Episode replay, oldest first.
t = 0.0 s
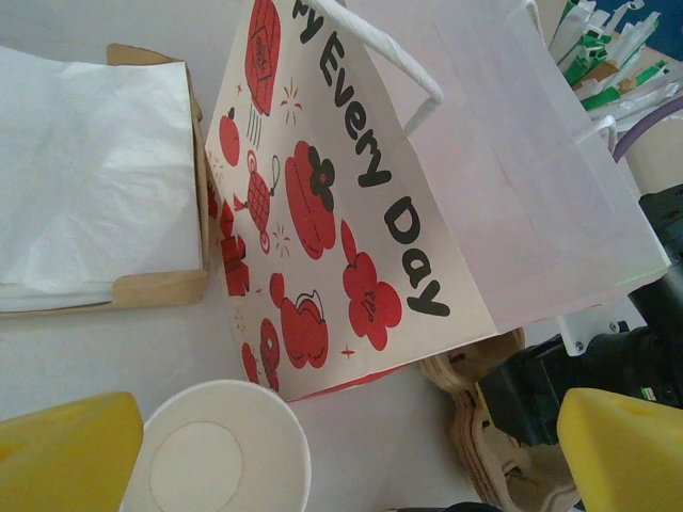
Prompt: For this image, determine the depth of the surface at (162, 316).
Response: 33.1 cm

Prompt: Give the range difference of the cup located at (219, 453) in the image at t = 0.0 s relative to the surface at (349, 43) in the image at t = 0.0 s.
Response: 13.8 cm

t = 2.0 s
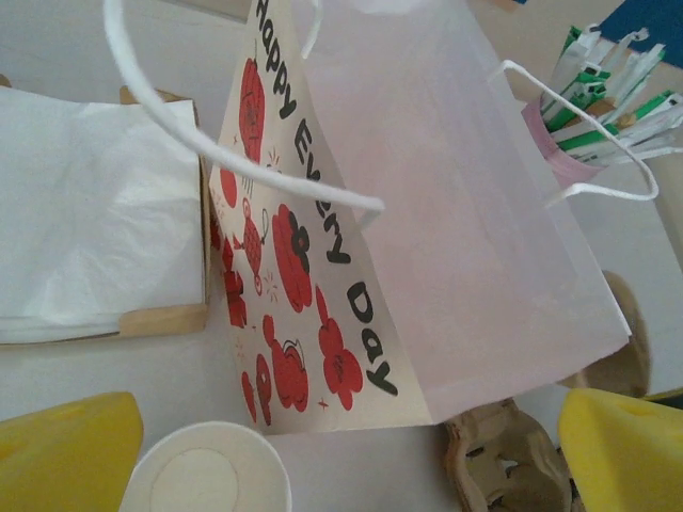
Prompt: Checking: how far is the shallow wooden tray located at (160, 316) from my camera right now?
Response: 30.9 cm

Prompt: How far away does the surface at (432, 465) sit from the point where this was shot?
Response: 39.4 cm

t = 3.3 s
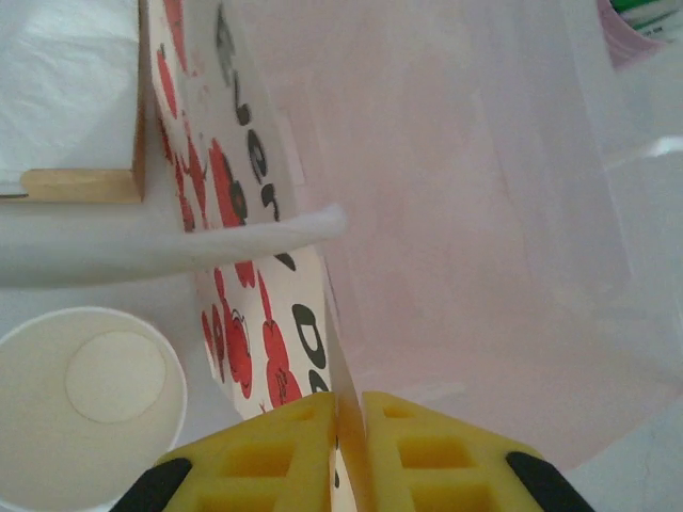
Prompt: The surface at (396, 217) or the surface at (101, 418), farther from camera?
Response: The surface at (396, 217)

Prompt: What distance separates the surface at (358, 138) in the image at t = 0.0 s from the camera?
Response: 15.7 cm

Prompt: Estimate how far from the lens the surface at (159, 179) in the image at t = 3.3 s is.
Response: 32.3 cm

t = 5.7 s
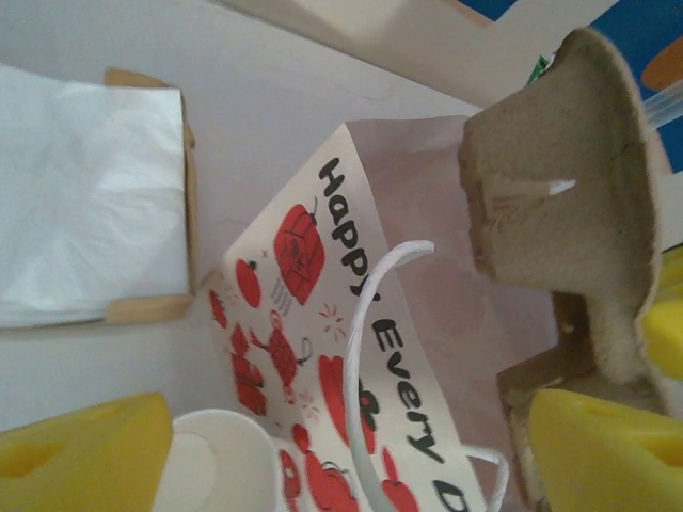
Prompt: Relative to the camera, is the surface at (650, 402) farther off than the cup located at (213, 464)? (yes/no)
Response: No

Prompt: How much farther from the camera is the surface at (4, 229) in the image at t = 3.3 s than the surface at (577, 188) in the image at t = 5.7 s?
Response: 15.0 cm

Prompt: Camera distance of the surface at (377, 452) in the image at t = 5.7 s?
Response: 20.7 cm

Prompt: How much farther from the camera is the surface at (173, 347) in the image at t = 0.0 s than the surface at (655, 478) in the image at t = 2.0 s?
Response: 25.9 cm

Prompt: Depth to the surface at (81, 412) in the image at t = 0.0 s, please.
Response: 8.0 cm

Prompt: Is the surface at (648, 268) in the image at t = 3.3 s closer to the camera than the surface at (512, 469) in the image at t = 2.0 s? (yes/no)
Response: No

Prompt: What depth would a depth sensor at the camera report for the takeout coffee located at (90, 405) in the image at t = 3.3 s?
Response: 27.2 cm

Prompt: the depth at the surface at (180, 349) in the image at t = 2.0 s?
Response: 35.3 cm

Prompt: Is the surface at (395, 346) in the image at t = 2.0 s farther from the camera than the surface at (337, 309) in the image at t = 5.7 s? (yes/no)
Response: No

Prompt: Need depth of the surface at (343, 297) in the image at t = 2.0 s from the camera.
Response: 16.6 cm

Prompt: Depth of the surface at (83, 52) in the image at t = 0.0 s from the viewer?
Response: 39.5 cm

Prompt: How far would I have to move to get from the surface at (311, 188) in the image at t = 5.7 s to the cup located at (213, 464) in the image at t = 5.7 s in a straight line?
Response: 24.7 cm

